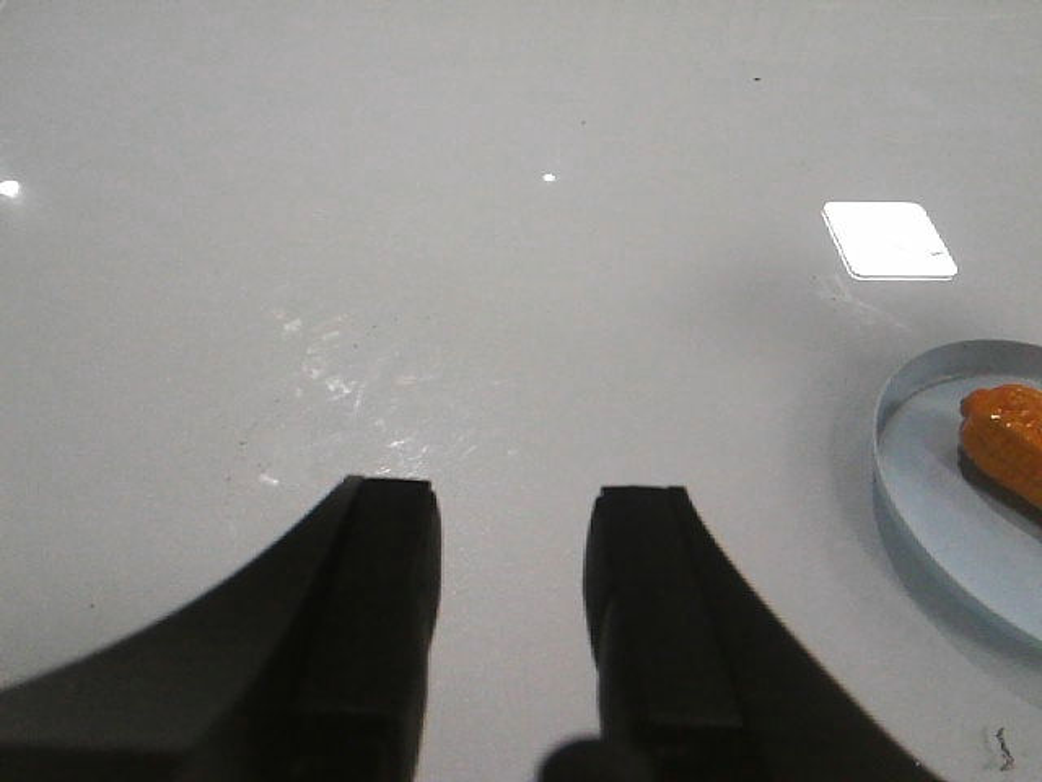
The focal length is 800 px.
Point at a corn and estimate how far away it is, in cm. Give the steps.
Pixel: (1000, 432)
Edges: (1001, 386), (1001, 484)
Size in the image = 484 - 386 = 98 px
True size ~ 4.7 cm
Depth = focal length * true size / size in the image = 800 * 4.7 / 98 = 38.4 cm
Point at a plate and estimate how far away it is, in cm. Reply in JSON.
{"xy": [979, 541], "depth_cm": 38.3}
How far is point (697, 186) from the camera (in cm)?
56.1
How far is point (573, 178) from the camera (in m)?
0.561
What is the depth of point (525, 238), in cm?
51.5
